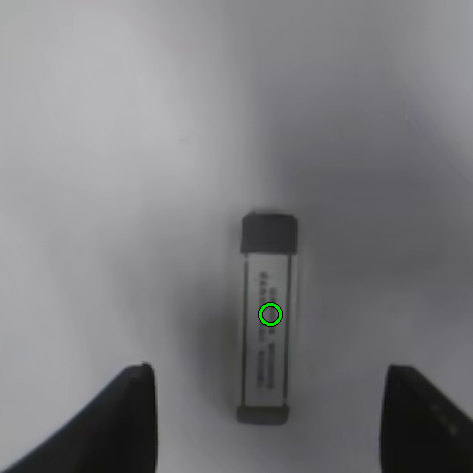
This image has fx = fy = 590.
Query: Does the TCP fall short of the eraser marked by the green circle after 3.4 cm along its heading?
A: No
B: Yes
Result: B
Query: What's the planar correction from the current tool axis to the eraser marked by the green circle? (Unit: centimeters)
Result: right by 0.1 cm, up by 0.1 cm
